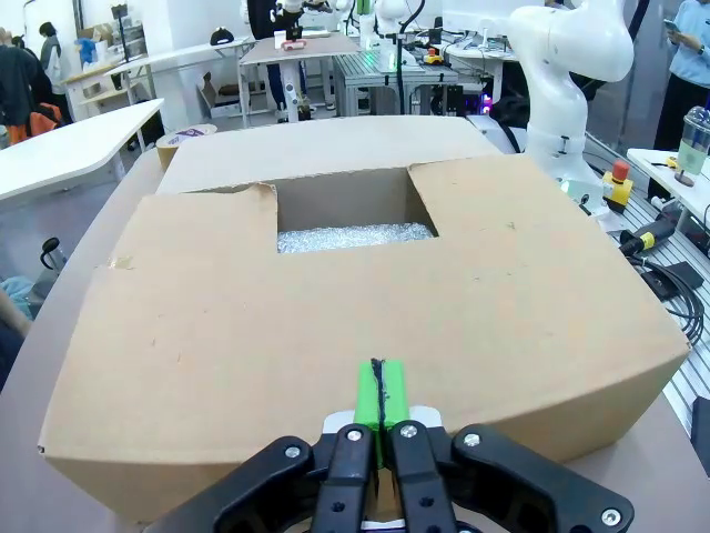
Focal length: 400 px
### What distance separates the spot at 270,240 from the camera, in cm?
About 25.9 centimeters from the camera.

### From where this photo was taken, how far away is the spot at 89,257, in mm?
Depth: 442 millimeters.

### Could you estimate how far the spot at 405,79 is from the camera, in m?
The camera is 1.923 meters from the spot at 405,79.

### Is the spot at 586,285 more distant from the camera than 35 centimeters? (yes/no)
no

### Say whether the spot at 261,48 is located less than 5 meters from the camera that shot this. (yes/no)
yes

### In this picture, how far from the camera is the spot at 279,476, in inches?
Close to 3.4 inches.

